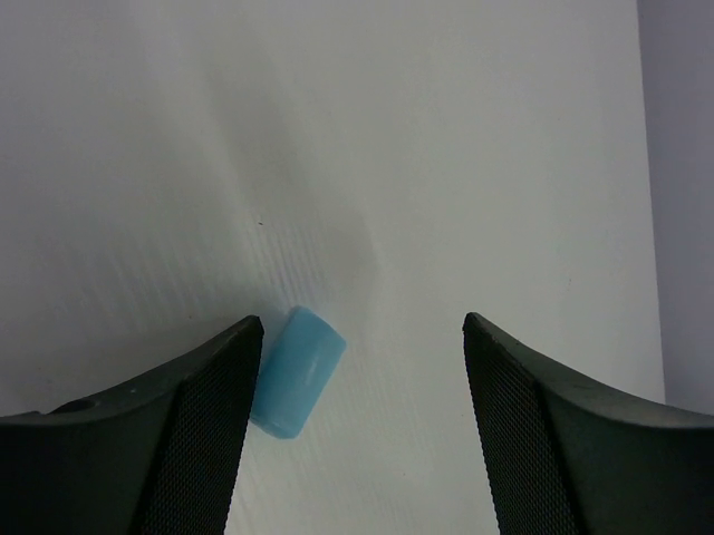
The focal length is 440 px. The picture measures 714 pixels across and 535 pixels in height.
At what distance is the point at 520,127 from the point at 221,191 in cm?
22.0

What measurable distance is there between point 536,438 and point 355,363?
0.106m

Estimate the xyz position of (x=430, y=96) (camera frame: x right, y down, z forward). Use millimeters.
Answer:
(33, -86, 217)

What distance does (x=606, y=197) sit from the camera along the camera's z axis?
0.415 meters

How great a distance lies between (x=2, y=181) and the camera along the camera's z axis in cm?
10.1

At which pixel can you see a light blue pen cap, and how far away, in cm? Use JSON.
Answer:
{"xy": [296, 371], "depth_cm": 14.3}

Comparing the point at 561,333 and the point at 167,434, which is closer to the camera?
the point at 167,434

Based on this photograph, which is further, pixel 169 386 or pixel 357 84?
pixel 357 84

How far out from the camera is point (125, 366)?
0.121 metres

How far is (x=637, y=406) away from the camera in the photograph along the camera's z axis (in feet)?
0.239

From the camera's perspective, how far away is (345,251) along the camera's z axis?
0.179 m

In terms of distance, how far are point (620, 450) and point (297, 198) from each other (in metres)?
0.130

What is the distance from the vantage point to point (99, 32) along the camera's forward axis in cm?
11.5

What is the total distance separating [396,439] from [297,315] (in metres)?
0.089

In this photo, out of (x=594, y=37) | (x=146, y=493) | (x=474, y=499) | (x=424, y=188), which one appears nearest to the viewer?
(x=146, y=493)

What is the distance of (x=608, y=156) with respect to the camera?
16.47 inches

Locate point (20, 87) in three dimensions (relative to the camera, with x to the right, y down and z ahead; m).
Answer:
(-0.082, -0.043, 0.104)

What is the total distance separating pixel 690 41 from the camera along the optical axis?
0.523 m
